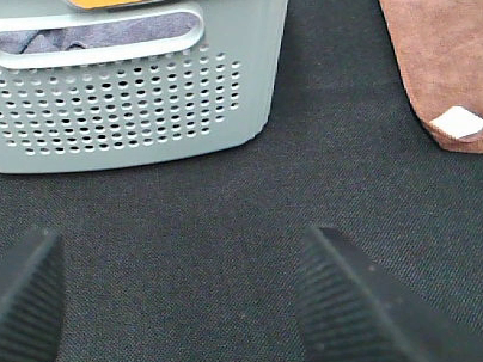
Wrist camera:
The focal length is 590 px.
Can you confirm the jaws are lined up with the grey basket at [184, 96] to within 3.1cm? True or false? false
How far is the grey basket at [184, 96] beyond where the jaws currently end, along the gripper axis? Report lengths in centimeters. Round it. 26
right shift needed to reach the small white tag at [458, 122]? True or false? true
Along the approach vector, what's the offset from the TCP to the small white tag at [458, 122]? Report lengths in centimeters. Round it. 31
